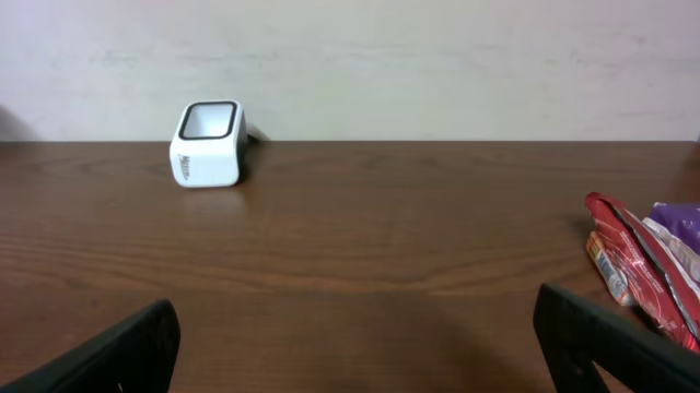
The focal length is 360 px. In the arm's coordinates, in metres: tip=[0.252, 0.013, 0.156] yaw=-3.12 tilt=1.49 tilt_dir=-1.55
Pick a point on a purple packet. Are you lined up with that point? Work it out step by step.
Purple packet: pixel (678, 231)
Going straight down, the gripper lands: below the picture
Gap right in the picture ≈ 0.298 m
Gap up in the picture ≈ 0.200 m
Picture right, in the arm's axes = (cos(yaw), sin(yaw)) = (cos(-3.12), sin(-3.12)) = (-1.000, -0.022)
Picture up, in the arm's axes = (-sin(yaw), cos(yaw)) = (0.022, -1.000)
Move = gap right · picture right + gap up · picture up = 0.298 · (-1.000, -0.022) + 0.200 · (0.022, -1.000) = (-0.294, -0.207) m
Goal = tip + move = (0.252, 0.013) + (-0.294, -0.207) = (-0.042, -0.194) m
Length of the move = √((-0.294)² + (-0.207)²) = 0.360 m
Lined up (within 0.02 m)? 0.360 ≥ 0.02, so no
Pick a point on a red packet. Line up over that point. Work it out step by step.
Red packet: pixel (618, 257)
Going straight down, the gripper lands: below the picture
Gap right in the picture ≈ 0.234 m
Gap up in the picture ≈ 0.177 m
Picture right, in the arm's axes = (cos(yaw), sin(yaw)) = (cos(-3.12), sin(-3.12)) = (-1.000, -0.022)
Picture up, in the arm's axes = (-sin(yaw), cos(yaw)) = (0.022, -1.000)
Move = gap right · picture right + gap up · picture up = 0.234 · (-1.000, -0.022) + 0.177 · (0.022, -1.000) = (-0.230, -0.182) m
Goal = tip + move = (0.252, 0.013) + (-0.230, -0.182) = (0.022, -0.169) m
Length of the move = √((-0.230)² + (-0.182)²) = 0.293 m
Lined up before the move (within 0.02 m)? 0.293 ≥ 0.02, so no
